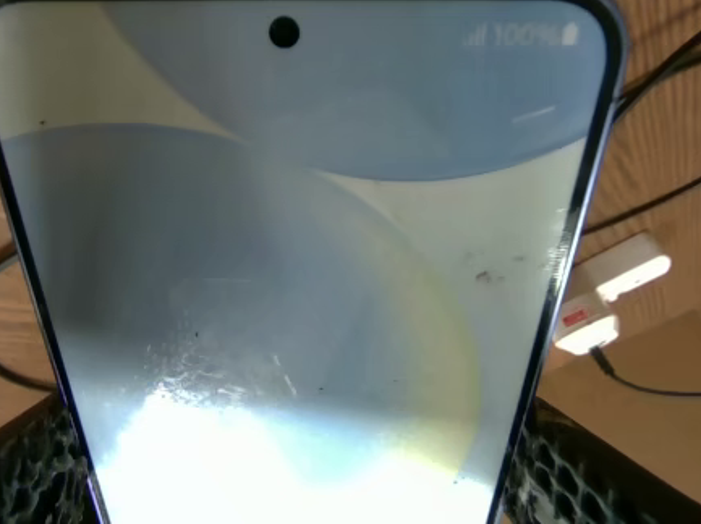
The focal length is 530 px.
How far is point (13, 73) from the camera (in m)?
0.060
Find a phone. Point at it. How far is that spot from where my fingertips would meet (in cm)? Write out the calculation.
Where the fingertips would meet: at (298, 420), depth ≈ 9.5 cm
Phone: at (293, 149), depth ≈ 6.2 cm
Ahead = object depth - fingertip depth = 6.2 - 9.5 = -3.3 cm
Right of the fingertips ≈ 0.0 cm
Down from the fingertips ≈ -4.4 cm
Distance = sqrt(ahead^2 + right^2 + down^2) = sqrt((-3.3)^2 + 0.0^2 + (-4.4)^2) = 5.5 cm
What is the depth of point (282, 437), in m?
0.087
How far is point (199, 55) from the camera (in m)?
0.058
